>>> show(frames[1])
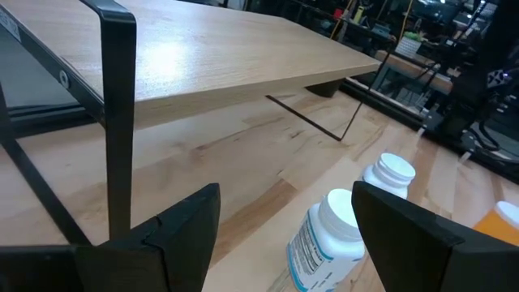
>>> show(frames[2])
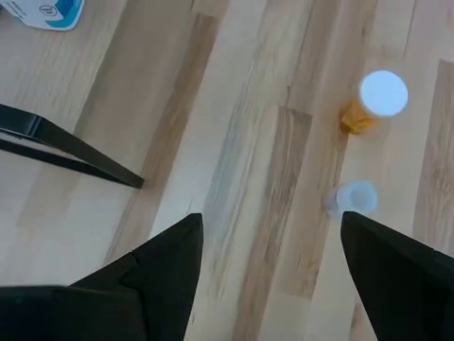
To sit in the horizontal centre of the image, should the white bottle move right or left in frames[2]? right
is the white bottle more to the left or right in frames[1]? right
